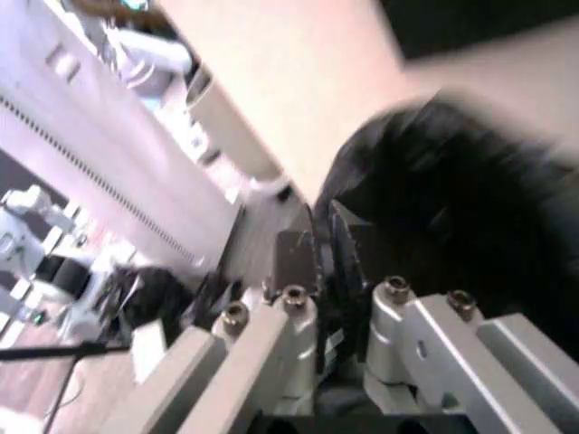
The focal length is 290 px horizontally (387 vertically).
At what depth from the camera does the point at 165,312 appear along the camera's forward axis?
4.214 feet

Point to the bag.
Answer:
(443, 208)

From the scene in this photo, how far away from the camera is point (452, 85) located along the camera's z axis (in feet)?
1.557
